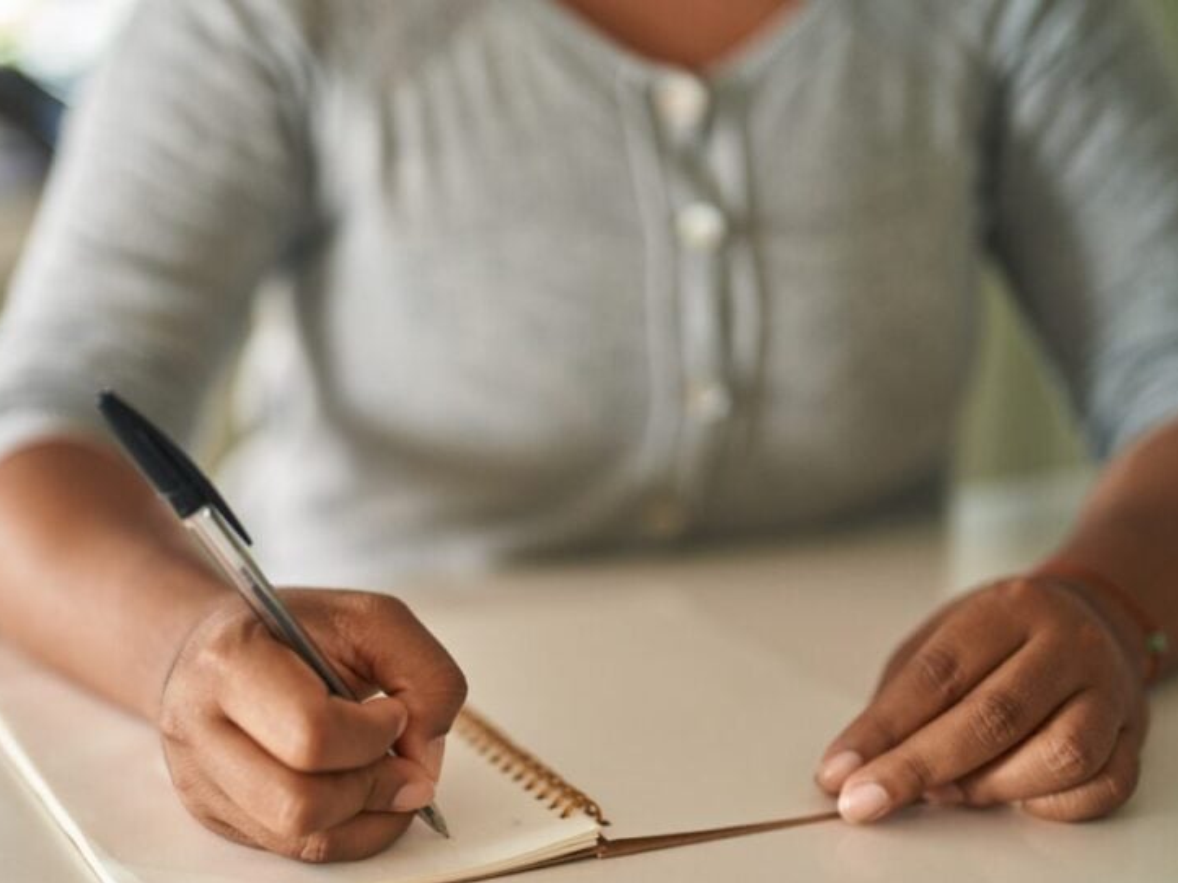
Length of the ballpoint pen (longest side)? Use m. Roughly 0.149m.
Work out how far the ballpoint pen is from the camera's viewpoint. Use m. 0.723m.
